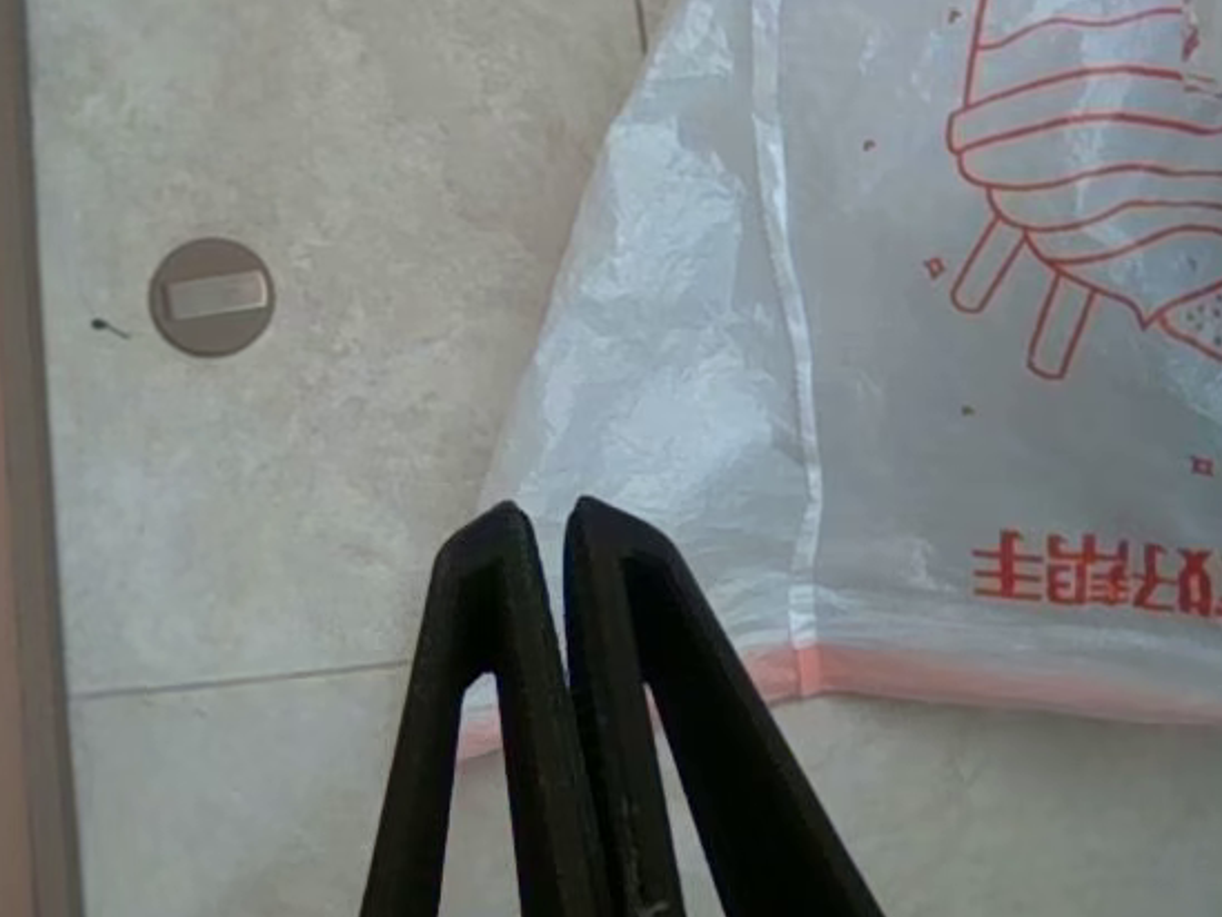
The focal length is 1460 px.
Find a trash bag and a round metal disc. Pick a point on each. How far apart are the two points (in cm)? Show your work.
Trash bag: pixel (902, 366), depth ≈ 57.5 cm
Round metal disc: pixel (210, 299), depth ≈ 69.8 cm
Difference in the image plane ≈ 29.6 cm
Depth difference = 69.8 - 57.5 = 12.3 cm
Total distance = √(difference in the image plane² + depth difference²) = √(29.6² + 12.3²) = 32.1 cm
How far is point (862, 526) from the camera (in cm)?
61.7
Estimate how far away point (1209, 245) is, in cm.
49.9
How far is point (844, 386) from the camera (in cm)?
59.8
